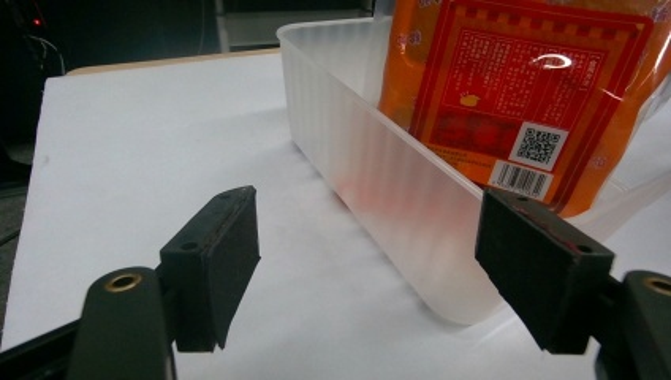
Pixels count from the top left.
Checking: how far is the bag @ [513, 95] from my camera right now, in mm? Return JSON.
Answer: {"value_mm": 199}
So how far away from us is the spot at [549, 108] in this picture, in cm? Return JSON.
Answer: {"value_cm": 19.6}
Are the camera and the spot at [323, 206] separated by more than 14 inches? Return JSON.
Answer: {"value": false}
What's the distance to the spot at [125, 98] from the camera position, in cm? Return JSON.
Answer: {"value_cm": 35.0}
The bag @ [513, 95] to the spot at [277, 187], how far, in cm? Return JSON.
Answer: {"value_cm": 17.0}
